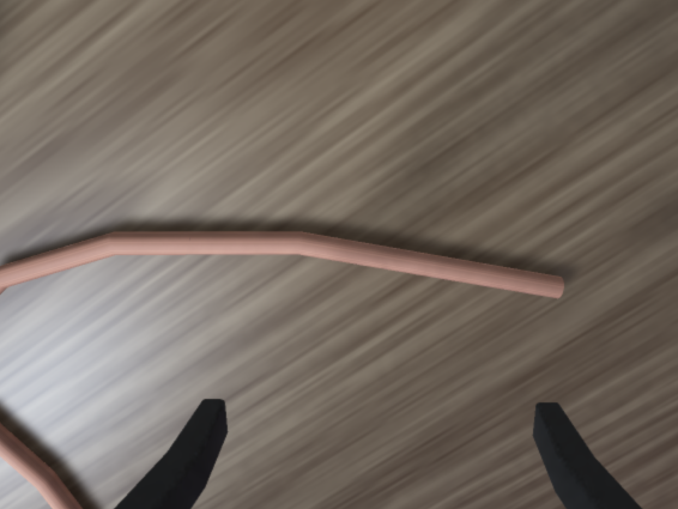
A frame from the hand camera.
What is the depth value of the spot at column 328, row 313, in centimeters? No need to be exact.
Approximately 18 centimeters.
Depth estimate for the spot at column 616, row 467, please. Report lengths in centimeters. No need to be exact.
Estimated at 20 centimeters.
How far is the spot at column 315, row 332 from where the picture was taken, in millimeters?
The camera is 185 millimeters from the spot at column 315, row 332.
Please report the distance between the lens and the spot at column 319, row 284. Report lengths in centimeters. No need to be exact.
Maybe 18 centimeters.
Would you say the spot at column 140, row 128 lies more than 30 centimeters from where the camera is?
No
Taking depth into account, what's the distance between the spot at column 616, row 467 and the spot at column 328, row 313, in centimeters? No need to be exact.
Close to 12 centimeters.
